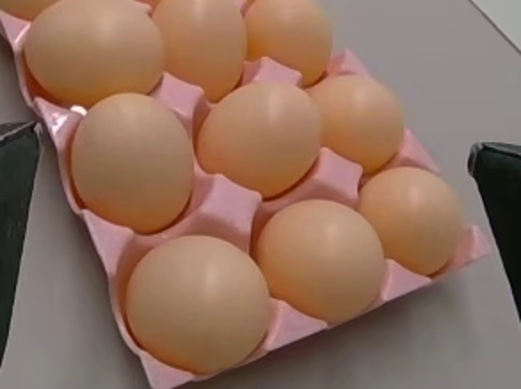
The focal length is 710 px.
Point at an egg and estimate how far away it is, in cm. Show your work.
Pixel: (196, 297)
Edges: (133, 337), (260, 273)
Size in pixels = √((260 − 133)² + (337 − 273)²) = 142 px
Actual size ≈ 4.1 cm
Depth = focal length × actual size ÷ size in pixels = 710 × 4.1 ÷ 142 = 20.5 cm
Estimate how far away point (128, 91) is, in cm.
24.5
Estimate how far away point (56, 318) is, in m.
0.223
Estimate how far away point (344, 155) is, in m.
0.259
